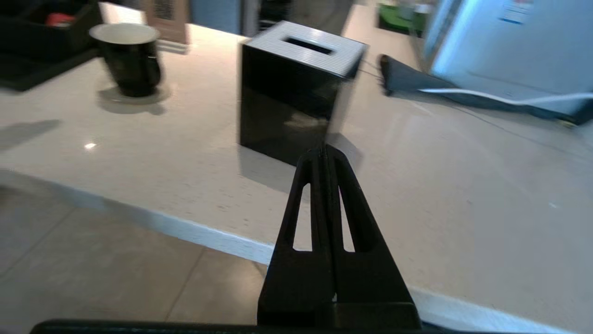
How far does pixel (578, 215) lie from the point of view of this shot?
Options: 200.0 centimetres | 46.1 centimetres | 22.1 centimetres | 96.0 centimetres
46.1 centimetres
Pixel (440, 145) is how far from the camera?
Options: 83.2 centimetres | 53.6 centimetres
53.6 centimetres
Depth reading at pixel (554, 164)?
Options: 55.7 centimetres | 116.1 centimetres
55.7 centimetres
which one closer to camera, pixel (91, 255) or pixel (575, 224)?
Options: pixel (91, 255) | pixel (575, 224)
pixel (575, 224)
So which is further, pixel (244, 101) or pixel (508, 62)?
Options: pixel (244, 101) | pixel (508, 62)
pixel (508, 62)
